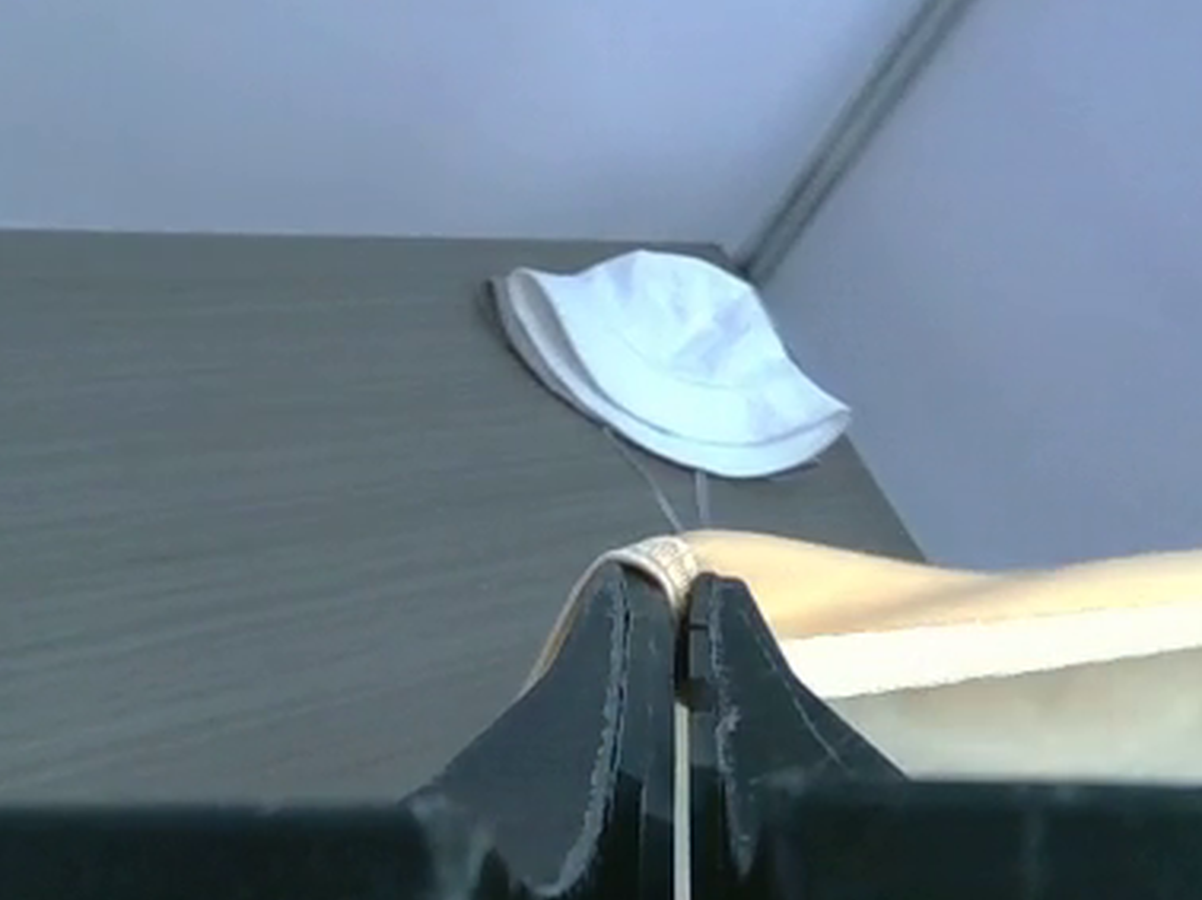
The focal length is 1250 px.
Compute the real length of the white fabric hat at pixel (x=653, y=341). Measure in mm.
280 mm
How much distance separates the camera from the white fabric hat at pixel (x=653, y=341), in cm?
103.4 cm
